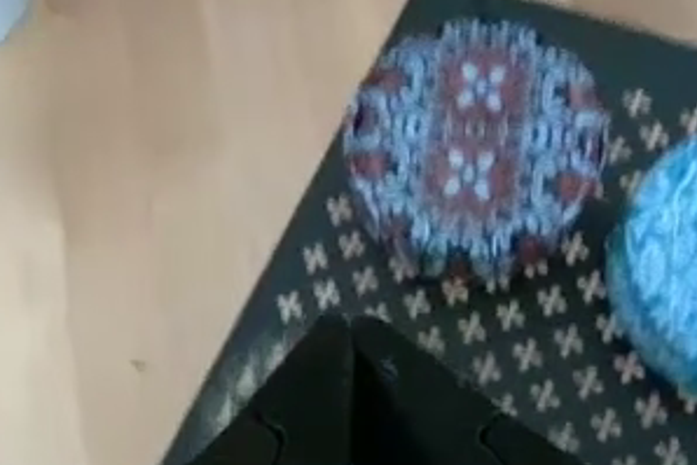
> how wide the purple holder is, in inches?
2.5 in
